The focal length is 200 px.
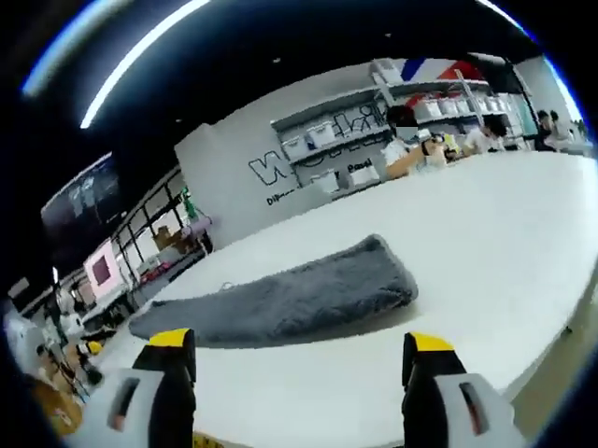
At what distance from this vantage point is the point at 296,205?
168.1cm

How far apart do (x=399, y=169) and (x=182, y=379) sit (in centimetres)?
145.4

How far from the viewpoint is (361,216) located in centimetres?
59.6

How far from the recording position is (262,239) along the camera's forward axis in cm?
97.8

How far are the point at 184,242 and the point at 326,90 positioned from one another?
323.5 cm

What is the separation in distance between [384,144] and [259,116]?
1.943 m

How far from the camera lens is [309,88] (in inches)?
92.88

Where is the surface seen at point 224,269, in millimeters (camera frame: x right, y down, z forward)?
(-284, 114, 694)

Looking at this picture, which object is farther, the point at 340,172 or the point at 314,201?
the point at 340,172

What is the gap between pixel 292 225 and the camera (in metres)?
0.981

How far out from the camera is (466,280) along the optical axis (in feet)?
0.499

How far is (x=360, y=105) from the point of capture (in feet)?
7.706

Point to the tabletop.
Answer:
(485, 243)

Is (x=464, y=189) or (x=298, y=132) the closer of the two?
(x=464, y=189)

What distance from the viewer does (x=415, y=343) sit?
0.079 metres

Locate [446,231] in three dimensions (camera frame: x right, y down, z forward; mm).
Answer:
(249, -14, 267)

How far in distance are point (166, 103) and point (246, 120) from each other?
128.7 cm

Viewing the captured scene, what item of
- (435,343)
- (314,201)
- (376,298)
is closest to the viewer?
(435,343)
